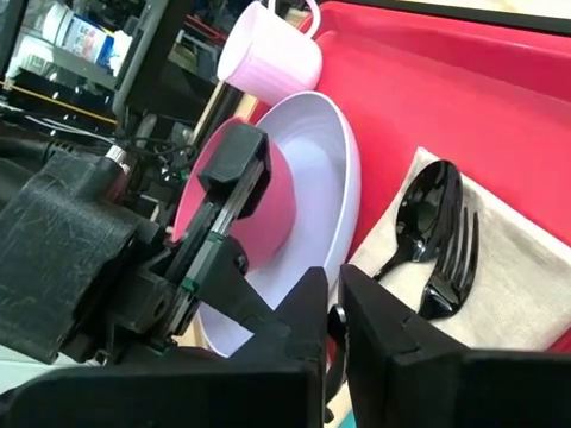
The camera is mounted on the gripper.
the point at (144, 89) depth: 890 millimetres
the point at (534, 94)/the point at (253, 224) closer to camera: the point at (534, 94)
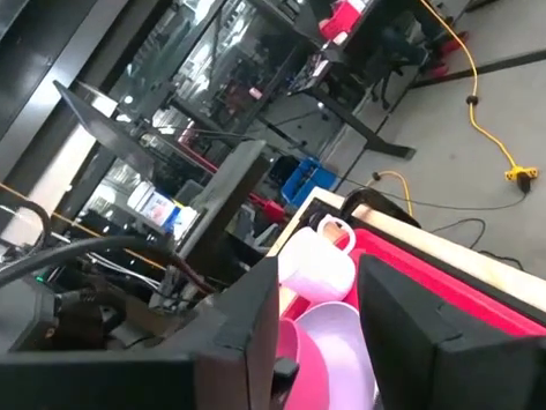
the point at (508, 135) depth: 1807 millimetres
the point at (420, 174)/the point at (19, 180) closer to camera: the point at (420, 174)
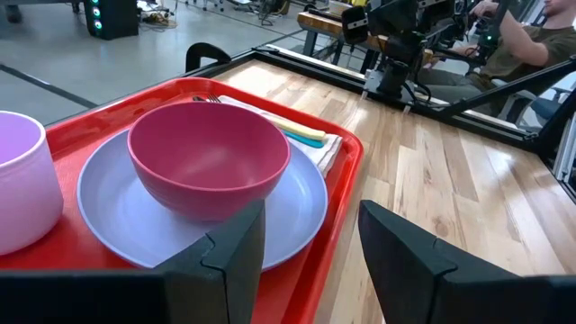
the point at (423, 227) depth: 374 millimetres
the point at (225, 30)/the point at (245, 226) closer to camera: the point at (245, 226)
